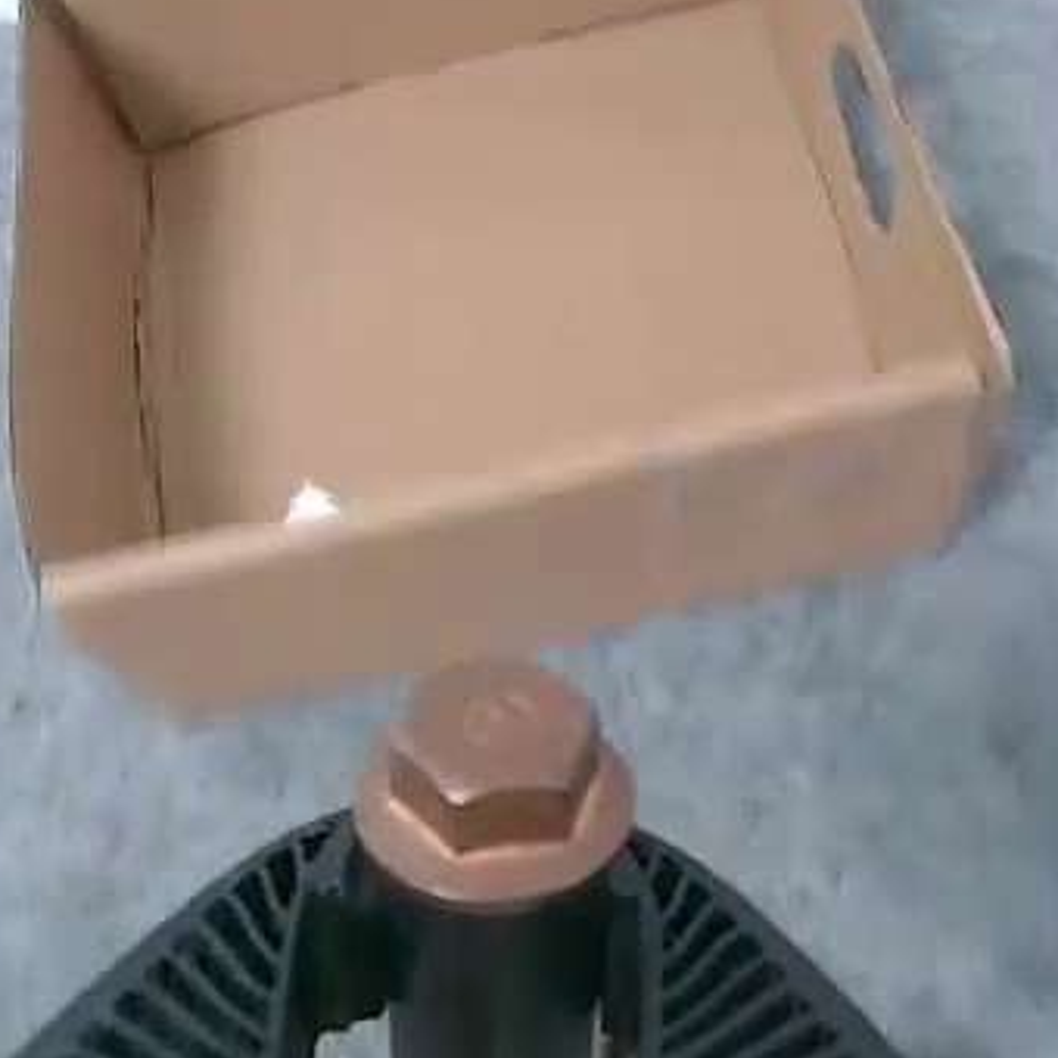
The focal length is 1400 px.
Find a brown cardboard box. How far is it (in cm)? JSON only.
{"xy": [446, 203], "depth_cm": 38.3}
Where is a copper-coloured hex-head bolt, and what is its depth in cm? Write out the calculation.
Location: (493, 795)
Edge pixels: (421, 891), (576, 692)
Apparent size = √((576 - 421)² + (891 - 692)²) = 252 px
True size ≈ 2.0 cm
Distance from the camera = focal length × true size / apparent size = 1400 × 2.0 / 252 = 11.1 cm
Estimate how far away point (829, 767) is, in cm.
30.4
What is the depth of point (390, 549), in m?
0.270
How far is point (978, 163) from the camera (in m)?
0.366
